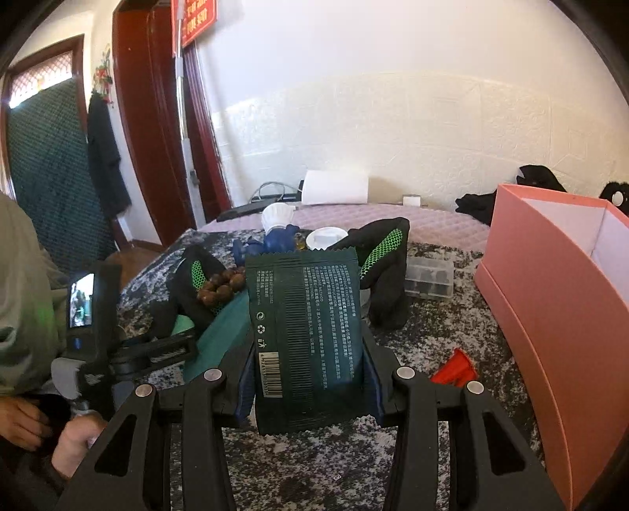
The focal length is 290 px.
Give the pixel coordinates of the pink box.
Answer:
(550, 283)

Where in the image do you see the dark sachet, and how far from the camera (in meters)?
(304, 326), 0.080 meters

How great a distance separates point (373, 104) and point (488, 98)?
270 mm

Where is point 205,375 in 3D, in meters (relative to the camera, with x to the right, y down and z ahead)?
(-0.030, 0.033, 0.064)

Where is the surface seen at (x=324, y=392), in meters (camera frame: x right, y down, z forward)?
(0.006, 0.043, 0.076)

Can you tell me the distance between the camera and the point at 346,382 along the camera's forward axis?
0.252 ft

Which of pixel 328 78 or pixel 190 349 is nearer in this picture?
pixel 190 349

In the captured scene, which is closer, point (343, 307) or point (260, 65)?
point (343, 307)

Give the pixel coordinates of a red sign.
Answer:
(195, 17)

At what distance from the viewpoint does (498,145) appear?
0.360m

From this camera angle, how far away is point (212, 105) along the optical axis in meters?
0.686

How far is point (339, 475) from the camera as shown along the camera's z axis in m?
0.125

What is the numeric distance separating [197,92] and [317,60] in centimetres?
48.1

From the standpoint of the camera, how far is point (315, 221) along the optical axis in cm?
47.2

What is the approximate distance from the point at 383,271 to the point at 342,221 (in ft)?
0.799

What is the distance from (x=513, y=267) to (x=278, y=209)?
350 mm

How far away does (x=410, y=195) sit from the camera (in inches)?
20.15

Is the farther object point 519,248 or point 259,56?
point 259,56

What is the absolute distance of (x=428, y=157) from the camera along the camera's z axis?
18.48 inches

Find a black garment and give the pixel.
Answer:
[104,157]

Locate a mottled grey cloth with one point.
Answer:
(451, 334)

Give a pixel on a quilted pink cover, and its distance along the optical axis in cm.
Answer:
[432, 224], 39.6 cm

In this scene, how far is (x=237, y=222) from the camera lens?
56.4 centimetres
